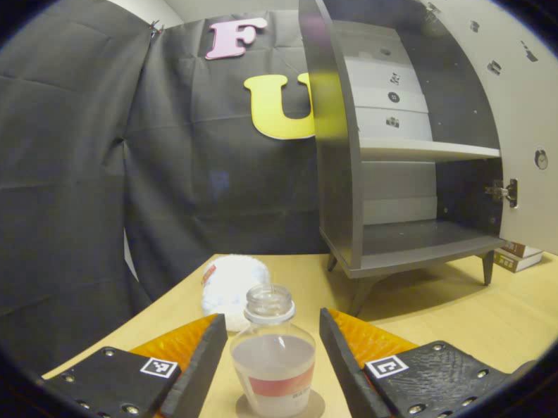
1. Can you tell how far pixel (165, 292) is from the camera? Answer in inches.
30.7 in
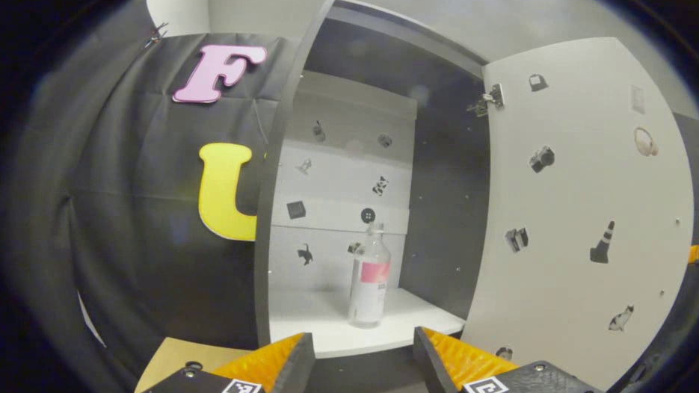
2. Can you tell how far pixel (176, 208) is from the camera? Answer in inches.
22.5 in
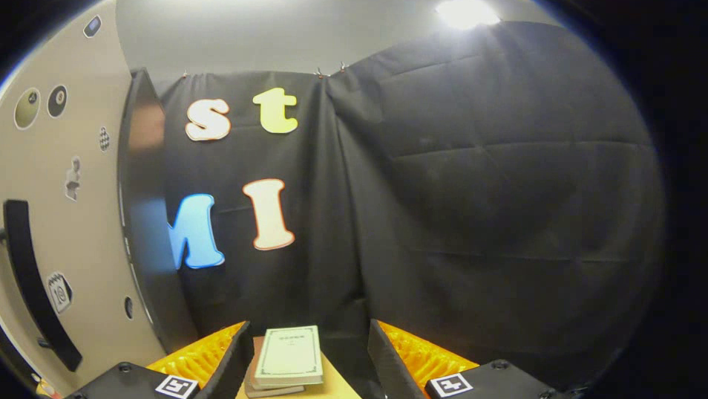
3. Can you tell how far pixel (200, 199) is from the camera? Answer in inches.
29.0 in
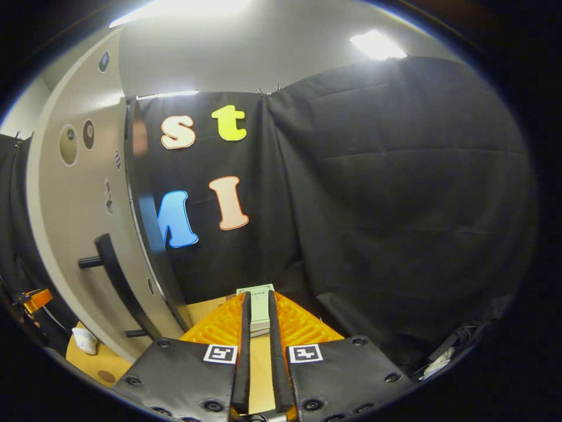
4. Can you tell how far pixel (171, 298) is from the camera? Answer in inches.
15.5 in
